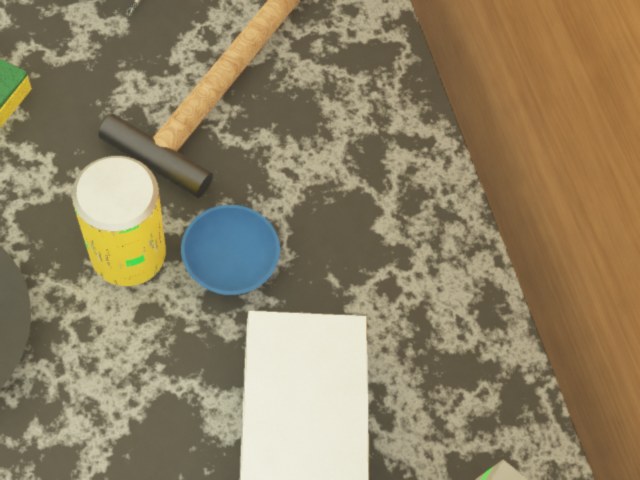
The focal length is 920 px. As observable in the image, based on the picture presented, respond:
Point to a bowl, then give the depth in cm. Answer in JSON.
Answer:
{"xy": [230, 249], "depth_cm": 83.0}

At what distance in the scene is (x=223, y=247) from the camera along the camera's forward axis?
0.83 meters

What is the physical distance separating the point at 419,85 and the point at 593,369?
1.075ft

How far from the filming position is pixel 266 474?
2.276 ft

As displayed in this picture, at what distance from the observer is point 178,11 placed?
939 millimetres

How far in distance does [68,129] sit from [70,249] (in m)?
0.12

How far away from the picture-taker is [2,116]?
0.85 meters

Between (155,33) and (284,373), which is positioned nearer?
(284,373)

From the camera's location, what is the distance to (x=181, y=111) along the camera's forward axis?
0.86m

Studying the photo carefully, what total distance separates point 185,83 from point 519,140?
34.1 cm

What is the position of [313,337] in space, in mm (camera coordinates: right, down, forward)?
(-5, 79, 743)

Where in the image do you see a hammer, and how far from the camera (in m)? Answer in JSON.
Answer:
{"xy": [195, 107], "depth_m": 0.864}

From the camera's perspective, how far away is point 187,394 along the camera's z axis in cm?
77.4

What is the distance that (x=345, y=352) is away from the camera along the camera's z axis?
2.430 feet

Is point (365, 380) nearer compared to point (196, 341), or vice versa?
point (365, 380)

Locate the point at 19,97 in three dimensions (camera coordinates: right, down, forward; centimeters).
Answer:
(-28.3, -13.4, 86.6)

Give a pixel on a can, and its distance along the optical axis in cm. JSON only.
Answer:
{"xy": [120, 219], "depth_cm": 70.2}

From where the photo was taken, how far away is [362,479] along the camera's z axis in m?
0.70

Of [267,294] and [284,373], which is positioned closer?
[284,373]

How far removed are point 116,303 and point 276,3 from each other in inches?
13.59
